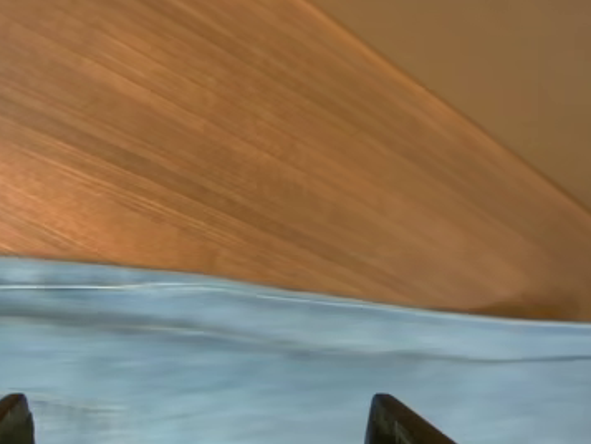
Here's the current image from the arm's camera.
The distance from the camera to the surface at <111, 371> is 34.0 centimeters.
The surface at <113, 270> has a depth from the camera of 35.6 centimeters.
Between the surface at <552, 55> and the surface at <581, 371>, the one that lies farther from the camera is the surface at <581, 371>.
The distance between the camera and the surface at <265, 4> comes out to 49.7 centimeters.
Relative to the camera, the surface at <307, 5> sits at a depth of 52.8 centimeters.
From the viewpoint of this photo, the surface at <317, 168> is 48.8 centimeters away.
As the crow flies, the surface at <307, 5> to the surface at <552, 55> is 22.8 centimeters.
